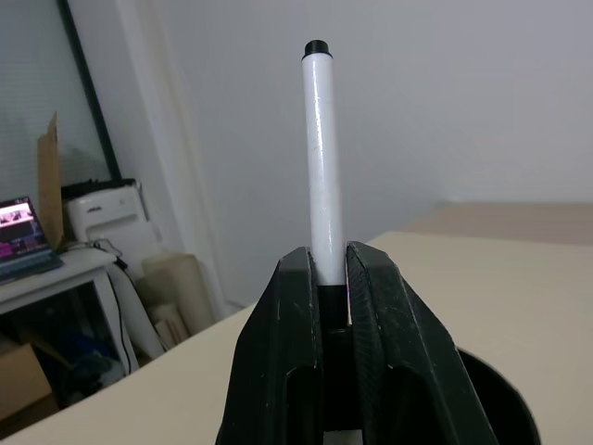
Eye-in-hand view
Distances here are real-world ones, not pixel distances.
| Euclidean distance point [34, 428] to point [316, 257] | 359 millimeters. |
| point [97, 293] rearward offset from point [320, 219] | 895 millimeters. |
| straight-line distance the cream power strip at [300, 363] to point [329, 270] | No cream power strip visible. |
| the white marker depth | 98 millimeters. |
